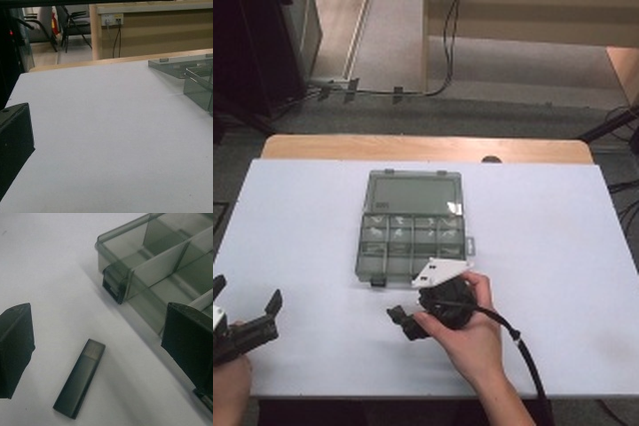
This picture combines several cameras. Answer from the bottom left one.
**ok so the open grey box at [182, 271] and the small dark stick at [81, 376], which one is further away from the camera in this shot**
It would be the open grey box.

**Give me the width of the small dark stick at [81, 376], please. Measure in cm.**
I'd estimate 1.7 centimetres.

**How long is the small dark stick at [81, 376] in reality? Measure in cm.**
It comes to about 5.9 centimetres.

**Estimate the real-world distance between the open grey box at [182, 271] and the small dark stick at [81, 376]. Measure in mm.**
My estimate is 141 millimetres.

